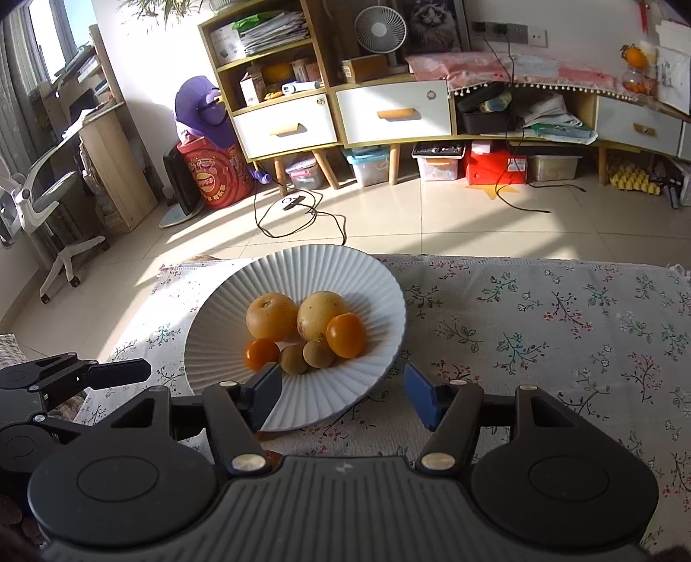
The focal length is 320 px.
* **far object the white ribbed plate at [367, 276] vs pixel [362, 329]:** the white ribbed plate at [367, 276]
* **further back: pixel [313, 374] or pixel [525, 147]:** pixel [525, 147]
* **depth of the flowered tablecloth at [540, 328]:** 25.6 cm
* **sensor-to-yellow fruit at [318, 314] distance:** 27.2 cm
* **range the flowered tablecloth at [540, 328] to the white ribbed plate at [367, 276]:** 17.4 cm
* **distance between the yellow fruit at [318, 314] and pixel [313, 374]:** 5.1 cm
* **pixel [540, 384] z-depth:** 22.0 cm
